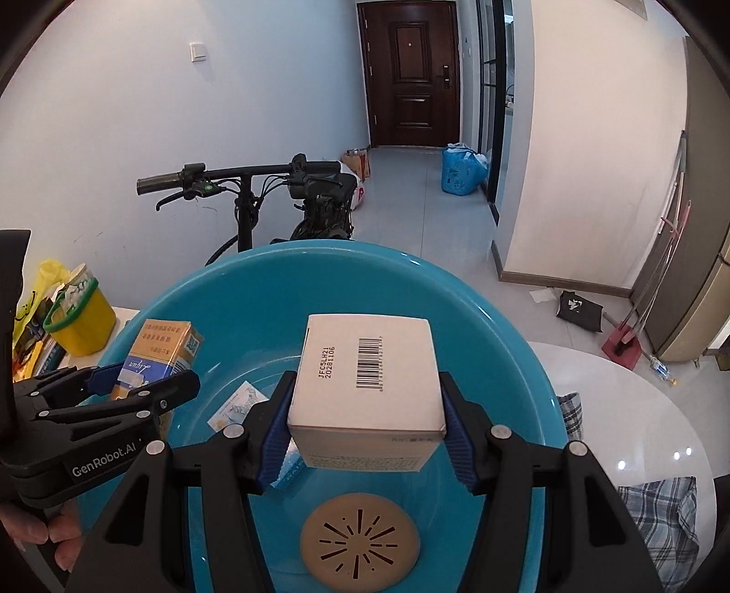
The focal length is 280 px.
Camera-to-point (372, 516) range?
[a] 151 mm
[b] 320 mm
[a] 151 mm
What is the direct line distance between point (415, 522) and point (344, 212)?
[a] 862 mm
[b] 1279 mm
[b] 1279 mm
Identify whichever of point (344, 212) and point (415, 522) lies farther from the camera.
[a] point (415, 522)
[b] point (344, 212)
[b] point (344, 212)
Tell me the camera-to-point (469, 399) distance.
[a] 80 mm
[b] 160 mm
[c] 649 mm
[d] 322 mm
[b] 160 mm
